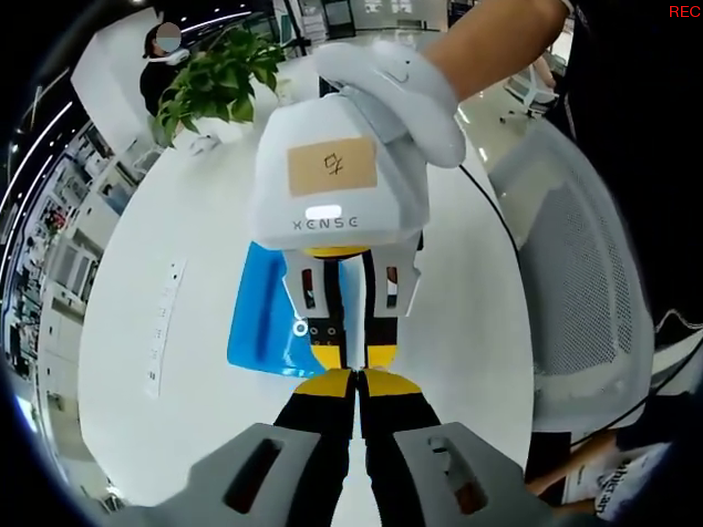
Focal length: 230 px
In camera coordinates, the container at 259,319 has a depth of 29.2cm.
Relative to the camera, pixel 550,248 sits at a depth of 25.8cm.
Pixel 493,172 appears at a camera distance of 35.5cm.
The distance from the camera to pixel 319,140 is 6.1cm.
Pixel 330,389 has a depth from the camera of 8.6cm.
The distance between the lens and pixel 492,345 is 23.8cm.
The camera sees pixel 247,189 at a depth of 43.7cm.
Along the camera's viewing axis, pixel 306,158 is 6.2cm out.
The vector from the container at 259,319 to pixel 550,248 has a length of 43.6cm.
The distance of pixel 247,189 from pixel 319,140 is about 44.5cm.
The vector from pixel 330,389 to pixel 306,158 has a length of 8.6cm.
